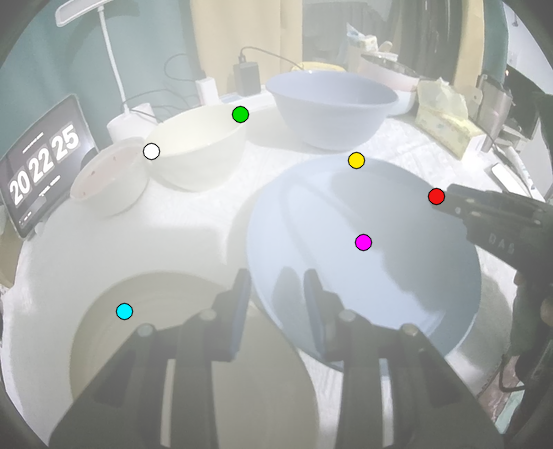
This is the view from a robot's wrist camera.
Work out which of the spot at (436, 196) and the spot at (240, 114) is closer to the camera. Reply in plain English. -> Going with the spot at (436, 196).
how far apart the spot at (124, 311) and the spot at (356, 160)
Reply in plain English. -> They're about 252 millimeters apart.
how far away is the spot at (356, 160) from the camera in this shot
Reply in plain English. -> Somewhere near 192 millimeters.
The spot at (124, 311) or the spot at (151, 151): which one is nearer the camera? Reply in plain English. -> The nearer one is the spot at (124, 311).
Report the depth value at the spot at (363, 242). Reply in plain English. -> That's 158 millimeters.
